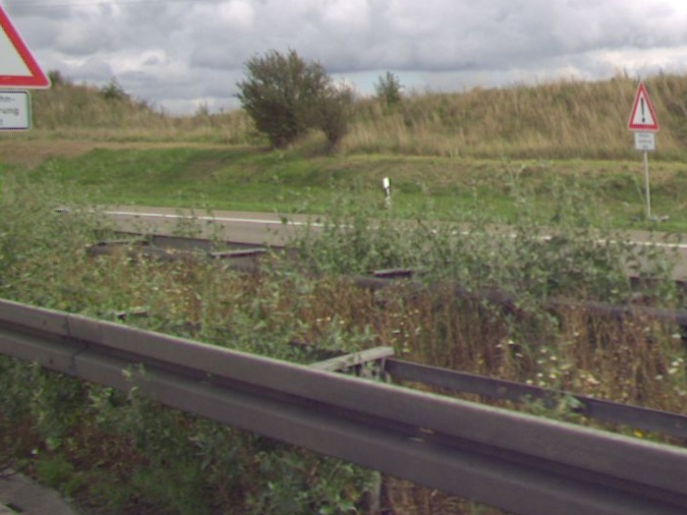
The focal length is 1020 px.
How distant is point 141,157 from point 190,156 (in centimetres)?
422

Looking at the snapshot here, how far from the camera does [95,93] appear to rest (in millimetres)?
83799

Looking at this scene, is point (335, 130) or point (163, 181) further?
point (163, 181)

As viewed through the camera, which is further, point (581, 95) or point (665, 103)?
point (581, 95)

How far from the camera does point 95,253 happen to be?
9.65 metres

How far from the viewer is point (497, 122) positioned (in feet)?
119

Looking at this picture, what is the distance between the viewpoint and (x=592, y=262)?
5263mm

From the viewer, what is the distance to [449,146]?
105 feet

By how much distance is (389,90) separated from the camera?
147ft

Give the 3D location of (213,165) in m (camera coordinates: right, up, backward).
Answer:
(-4.63, 3.37, -39.43)

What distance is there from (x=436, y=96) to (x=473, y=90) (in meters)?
2.60

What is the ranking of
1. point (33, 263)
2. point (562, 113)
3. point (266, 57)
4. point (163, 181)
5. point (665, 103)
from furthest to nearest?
point (163, 181) > point (266, 57) > point (562, 113) > point (665, 103) > point (33, 263)

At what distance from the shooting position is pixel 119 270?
32.5ft

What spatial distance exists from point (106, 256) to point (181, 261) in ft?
3.00

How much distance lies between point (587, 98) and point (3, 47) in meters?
25.7

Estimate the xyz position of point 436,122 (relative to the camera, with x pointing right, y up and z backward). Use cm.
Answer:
(356, 501, -3906)

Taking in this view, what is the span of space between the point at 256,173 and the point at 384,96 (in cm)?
1012

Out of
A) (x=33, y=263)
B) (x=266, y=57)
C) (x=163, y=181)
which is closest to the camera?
(x=33, y=263)

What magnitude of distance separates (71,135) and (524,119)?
33684 mm

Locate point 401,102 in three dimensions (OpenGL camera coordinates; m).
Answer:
(2.53, 6.57, -44.40)

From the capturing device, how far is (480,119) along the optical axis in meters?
37.4

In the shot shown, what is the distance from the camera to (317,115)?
34429 mm
